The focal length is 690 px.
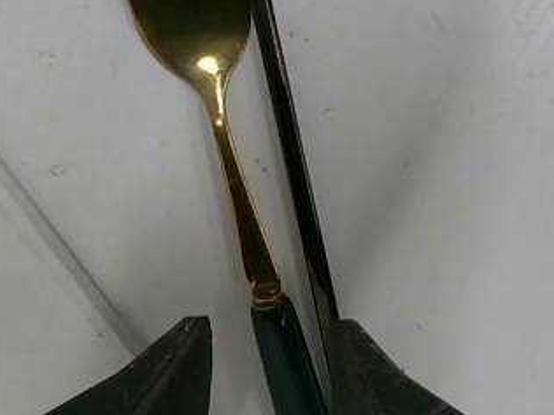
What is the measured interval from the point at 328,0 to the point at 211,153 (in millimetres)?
41

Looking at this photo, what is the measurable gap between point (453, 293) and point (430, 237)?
0.056 ft

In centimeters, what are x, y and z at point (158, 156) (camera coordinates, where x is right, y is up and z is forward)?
(-2.6, 1.1, 15.6)

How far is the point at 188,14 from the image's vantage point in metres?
0.14

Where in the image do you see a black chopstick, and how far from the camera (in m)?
[262, 39], 0.146 m

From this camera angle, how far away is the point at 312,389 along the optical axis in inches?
6.86

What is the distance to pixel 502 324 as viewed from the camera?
0.571 feet

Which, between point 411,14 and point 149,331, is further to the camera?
point 149,331

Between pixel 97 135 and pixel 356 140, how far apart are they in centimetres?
5.7

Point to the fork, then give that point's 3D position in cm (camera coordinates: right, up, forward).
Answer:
(186, 6), at (-1.8, 4.1, 14.2)

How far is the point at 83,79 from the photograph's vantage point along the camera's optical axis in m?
0.15

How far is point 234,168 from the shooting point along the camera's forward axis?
0.16 meters

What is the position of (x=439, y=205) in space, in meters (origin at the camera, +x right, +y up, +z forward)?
(0.038, 0.000, 0.162)

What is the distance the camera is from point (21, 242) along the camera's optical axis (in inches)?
6.38

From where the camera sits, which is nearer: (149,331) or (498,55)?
(498,55)

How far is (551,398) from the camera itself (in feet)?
0.60

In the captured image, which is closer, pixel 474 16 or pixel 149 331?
pixel 474 16

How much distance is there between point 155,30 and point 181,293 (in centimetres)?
6.2

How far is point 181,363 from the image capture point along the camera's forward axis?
11.6 centimetres
